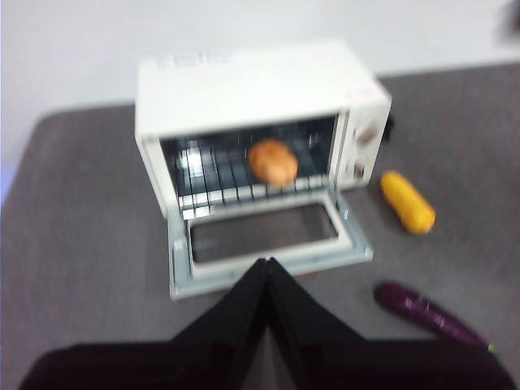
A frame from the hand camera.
Along the direction of approach, how far does the potato lie ahead of the tips?
a. 74.2 cm b. 41.6 cm
b.

gripper axis vs the potato: inside 4 cm?
a. No b. Yes
a.

